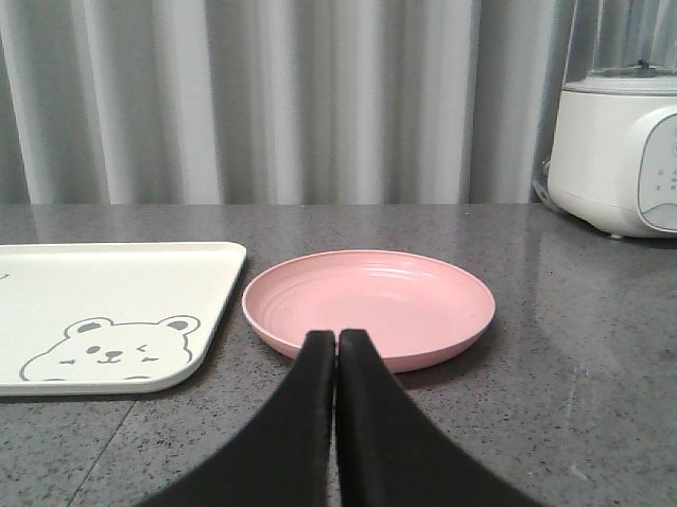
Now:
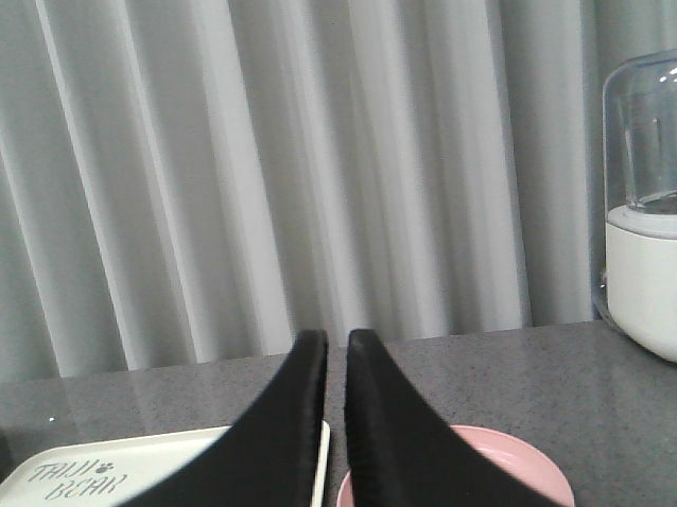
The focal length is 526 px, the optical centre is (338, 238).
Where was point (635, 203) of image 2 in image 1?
[595, 70]
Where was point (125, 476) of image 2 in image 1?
[7, 275]
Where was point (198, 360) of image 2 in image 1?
[112, 201]
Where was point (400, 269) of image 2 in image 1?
[344, 128]
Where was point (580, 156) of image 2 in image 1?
[547, 27]
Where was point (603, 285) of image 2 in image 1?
[545, 168]
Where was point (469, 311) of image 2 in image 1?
[408, 184]
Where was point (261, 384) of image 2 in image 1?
[179, 223]
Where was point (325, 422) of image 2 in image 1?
[242, 247]
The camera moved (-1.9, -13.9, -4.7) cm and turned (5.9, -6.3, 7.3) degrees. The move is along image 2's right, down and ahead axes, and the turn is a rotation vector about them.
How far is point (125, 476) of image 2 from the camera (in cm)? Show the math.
Match in image 1: (7, 275)
Lens distortion: small
With the camera's turn undone = (7, 275) rotated by (-5.9, 6.3, -7.3) degrees = (88, 363)
Shift in y = 363 − 476 = -113 px
Pixels from centre = 363 − 238 = 125 px
Depth = (focal length × move down − pixels from centre × move ahead) ÷ shift = (526 × (-13.9) − 125 × (-4.7)) ÷ (-113) = (-7311.4 − (-587.5)) ÷ (-113) = -6723.9 ÷ (-113) = 59.5 cm
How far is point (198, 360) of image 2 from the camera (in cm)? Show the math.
Match in image 1: (112, 201)
Lens distortion: small
With the camera's turn undone = (112, 201) rotated by (-5.9, 6.3, -7.3) degrees = (178, 280)
Shift in y = 280 − 360 = -80 px
Pixels from centre = 280 − 238 = 42 px
Depth = (focal length × move down − pixels from centre × move ahead) ÷ shift = (526 × (-13.9) − 42 × (-4.7)) ÷ (-80) = (-7311.4 − (-197.4)) ÷ (-80) = -7114 ÷ (-80) = 88.9 cm
